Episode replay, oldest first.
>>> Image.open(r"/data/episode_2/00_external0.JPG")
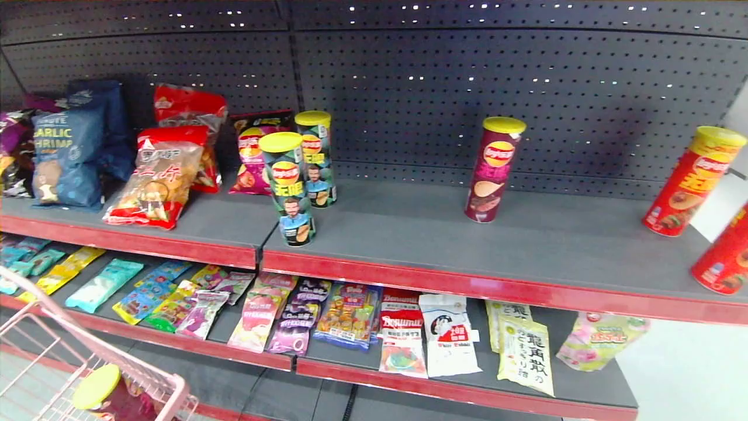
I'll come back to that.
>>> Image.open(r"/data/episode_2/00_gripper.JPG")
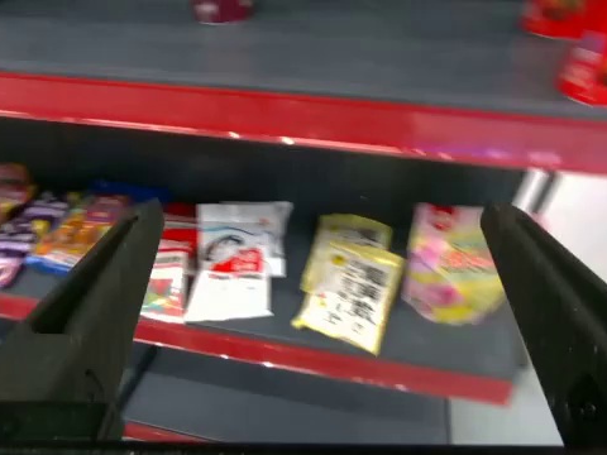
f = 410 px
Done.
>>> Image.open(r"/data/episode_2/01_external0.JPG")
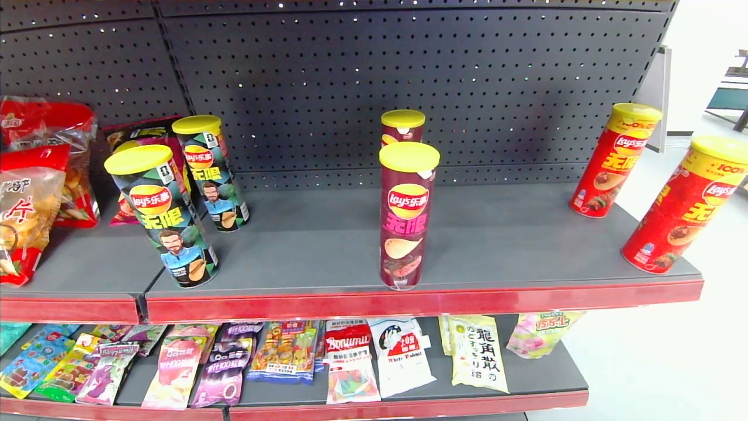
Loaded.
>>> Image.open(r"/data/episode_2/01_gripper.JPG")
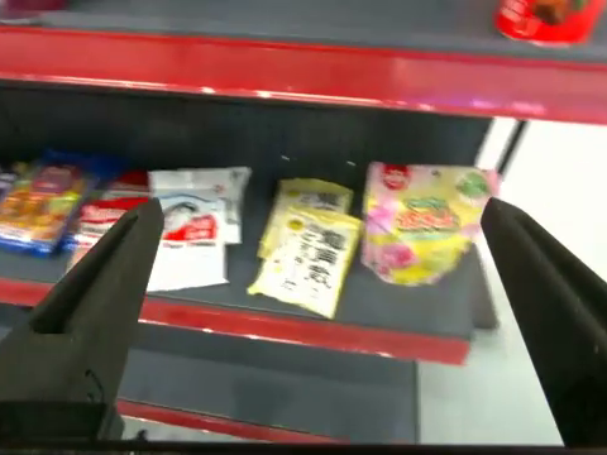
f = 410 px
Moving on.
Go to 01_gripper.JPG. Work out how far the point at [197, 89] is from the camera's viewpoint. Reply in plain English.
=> Somewhere near 32.0 cm.
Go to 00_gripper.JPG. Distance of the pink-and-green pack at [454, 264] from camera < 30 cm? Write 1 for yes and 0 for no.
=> 0
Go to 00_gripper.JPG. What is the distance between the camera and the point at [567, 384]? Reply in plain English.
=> Somewhere near 8.9 cm.
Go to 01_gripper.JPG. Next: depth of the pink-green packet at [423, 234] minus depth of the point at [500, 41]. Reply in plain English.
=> 28.7 cm farther.
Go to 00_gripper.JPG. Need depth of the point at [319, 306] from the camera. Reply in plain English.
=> Roughly 66.3 cm from the viewpoint.
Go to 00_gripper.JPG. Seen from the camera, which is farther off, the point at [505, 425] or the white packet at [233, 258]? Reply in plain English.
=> The point at [505, 425] is the more distant one.
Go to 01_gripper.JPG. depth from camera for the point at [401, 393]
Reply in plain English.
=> It's about 94.4 cm away.
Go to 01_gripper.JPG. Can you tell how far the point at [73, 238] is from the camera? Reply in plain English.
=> Roughly 70.2 cm from the viewpoint.
